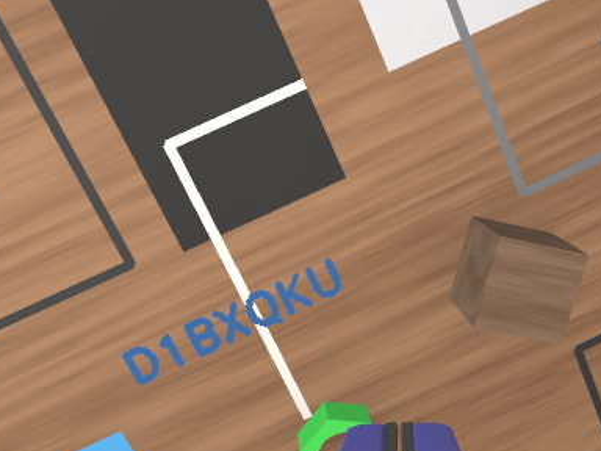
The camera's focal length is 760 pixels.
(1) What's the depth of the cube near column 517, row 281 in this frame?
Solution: The estimated depth of the cube near column 517, row 281 from the camera is 0.140 m.
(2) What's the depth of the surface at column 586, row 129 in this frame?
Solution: The estimated depth of the surface at column 586, row 129 from the camera is 0.154 m.
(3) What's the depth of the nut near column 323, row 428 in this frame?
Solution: The estimated depth of the nut near column 323, row 428 from the camera is 0.155 m.
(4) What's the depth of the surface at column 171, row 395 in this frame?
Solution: The estimated depth of the surface at column 171, row 395 from the camera is 0.160 m.
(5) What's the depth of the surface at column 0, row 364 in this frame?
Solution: The estimated depth of the surface at column 0, row 364 from the camera is 0.156 m.
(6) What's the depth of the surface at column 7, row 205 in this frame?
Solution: The estimated depth of the surface at column 7, row 205 from the camera is 0.149 m.
